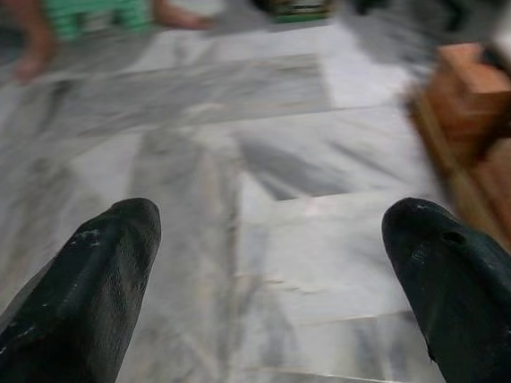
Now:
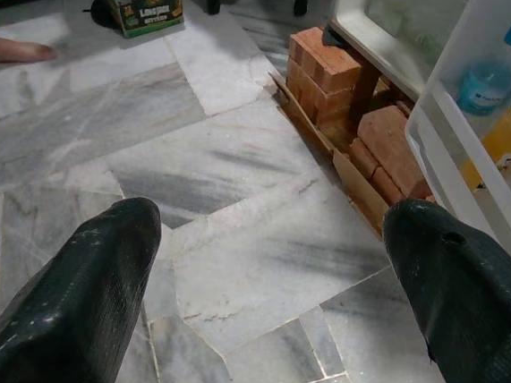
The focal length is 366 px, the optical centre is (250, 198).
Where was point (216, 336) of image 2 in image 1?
[292, 307]
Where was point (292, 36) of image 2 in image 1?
[438, 49]
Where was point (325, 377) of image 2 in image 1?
[387, 380]
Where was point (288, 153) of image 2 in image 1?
[405, 162]
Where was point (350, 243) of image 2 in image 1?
hidden
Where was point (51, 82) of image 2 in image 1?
[202, 49]
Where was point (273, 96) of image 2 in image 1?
[406, 104]
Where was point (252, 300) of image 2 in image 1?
[335, 286]
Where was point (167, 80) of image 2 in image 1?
[303, 68]
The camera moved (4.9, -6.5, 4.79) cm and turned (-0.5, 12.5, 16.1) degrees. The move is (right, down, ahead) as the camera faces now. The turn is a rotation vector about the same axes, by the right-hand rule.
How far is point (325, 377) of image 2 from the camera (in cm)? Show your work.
In image 1: (387, 380)
Lens distortion: small
With the camera's turn undone = (387, 380) rotated by (0.5, -12.5, -16.1) degrees = (343, 333)
Shift in y = 333 - 377 = -44 px
Pixels from centre = 333 - 198 = 135 px
Depth = (focal length * move down - pixels from centre * move ahead) / shift = (366 * (-6.5) - 135 * 4.79) / (-44) = (-2379 - 646.65) / (-44) = -3025.65 / (-44) = 68.8 cm
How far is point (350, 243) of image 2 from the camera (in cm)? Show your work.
In image 1: hidden, so can't triangulate
Estimated depth ≈ 82.8 cm
